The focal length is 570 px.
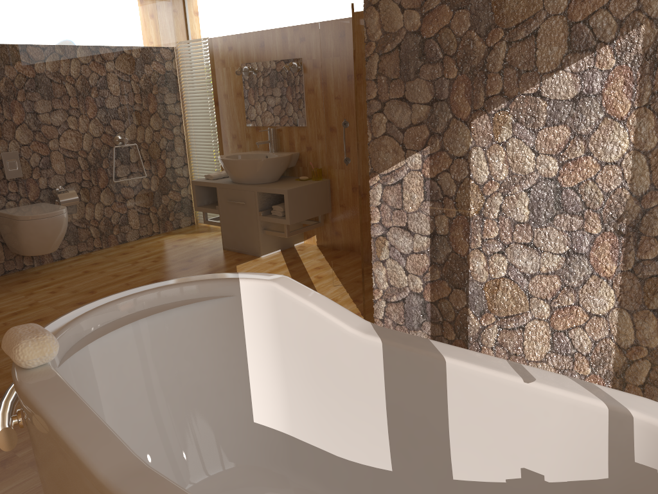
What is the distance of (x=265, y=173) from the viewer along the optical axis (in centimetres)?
446

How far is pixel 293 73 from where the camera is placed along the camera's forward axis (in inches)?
178

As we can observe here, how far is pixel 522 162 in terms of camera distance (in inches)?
89.2

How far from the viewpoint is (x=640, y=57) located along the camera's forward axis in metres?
1.92

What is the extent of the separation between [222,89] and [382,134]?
286 cm

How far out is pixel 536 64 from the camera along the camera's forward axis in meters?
2.14

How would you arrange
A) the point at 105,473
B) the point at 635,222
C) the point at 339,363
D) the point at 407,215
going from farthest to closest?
the point at 407,215 > the point at 635,222 > the point at 339,363 > the point at 105,473

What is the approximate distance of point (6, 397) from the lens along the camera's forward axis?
4.71 ft

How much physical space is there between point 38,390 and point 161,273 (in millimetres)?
3095

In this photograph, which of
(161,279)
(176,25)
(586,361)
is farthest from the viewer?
(176,25)

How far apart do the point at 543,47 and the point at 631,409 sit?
142cm

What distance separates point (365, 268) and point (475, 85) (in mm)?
1054

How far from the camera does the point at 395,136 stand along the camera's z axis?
2608 mm

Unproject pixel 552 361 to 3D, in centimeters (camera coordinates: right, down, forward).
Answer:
(94, 48, 239)

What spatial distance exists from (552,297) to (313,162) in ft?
8.77

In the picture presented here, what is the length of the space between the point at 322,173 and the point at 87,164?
2.01m

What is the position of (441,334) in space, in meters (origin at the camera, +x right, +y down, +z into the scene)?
(0.53, 0.42, 2.72)

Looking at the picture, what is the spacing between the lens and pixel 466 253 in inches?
99.3

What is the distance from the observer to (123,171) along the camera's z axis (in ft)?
16.7

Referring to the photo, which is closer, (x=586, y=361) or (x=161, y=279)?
(x=586, y=361)

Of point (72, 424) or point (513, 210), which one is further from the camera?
point (513, 210)

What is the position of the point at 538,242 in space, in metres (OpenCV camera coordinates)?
(0.85, -0.02, 2.30)

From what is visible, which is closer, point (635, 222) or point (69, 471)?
point (69, 471)
